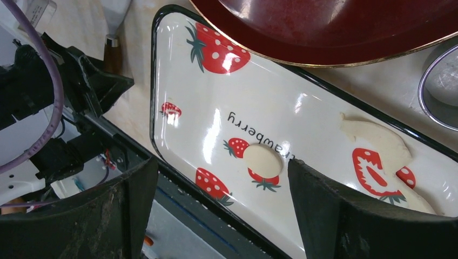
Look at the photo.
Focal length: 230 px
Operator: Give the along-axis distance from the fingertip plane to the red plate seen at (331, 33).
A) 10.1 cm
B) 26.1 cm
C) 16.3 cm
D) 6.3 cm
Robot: A)
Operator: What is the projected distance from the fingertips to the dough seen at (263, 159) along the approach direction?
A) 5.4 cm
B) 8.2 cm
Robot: B)
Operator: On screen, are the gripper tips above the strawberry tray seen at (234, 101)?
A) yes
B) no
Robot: B)
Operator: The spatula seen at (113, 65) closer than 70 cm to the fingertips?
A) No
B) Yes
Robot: B)
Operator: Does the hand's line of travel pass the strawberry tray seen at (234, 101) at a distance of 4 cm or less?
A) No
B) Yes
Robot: A)
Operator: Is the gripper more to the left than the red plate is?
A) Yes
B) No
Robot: A)
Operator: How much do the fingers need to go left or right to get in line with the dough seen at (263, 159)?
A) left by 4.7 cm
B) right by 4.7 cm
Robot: B)
